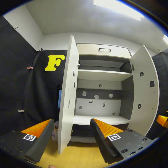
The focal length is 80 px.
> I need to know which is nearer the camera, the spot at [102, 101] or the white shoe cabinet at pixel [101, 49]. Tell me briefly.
the white shoe cabinet at pixel [101, 49]
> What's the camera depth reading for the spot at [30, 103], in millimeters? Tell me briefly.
Depth: 748 millimeters.
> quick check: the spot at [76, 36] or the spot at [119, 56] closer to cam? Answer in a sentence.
That's the spot at [119, 56].
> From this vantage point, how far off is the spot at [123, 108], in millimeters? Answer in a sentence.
Its depth is about 657 millimeters.
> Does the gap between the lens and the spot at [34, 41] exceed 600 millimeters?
yes
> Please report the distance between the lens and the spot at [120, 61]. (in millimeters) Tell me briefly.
Maybe 632 millimeters.
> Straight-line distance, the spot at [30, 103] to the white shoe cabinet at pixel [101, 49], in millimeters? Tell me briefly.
roughly 1056 millimeters
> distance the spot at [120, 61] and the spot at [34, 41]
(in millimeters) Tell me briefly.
approx 1859 millimeters
